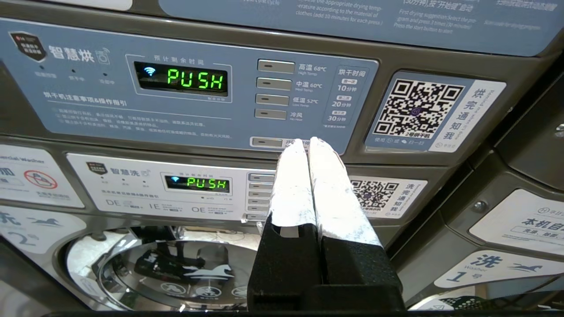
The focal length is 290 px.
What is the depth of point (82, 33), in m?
0.191
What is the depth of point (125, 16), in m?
0.183
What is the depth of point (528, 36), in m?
0.206
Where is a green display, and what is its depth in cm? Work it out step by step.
Pixel: (196, 79)
Endpoints: (136, 74), (227, 84)
Apparent size = √((227 - 136)² + (84 - 74)²) = 92 px
True size ≈ 6.8 cm
Depth = focal length · true size / apparent size = 290 · 6.8 / 92 = 21.4 cm
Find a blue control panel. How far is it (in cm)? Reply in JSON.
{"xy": [87, 106], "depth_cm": 23.4}
